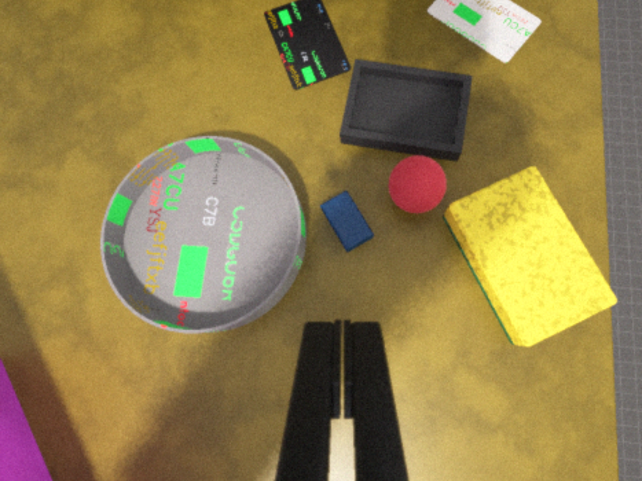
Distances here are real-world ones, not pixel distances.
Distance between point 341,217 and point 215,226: 10 cm
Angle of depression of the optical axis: 76°
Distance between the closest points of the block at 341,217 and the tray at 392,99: 4 cm
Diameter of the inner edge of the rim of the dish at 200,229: 14 cm
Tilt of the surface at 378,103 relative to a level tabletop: 0°
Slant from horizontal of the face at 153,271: 0°
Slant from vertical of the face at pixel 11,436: 0°
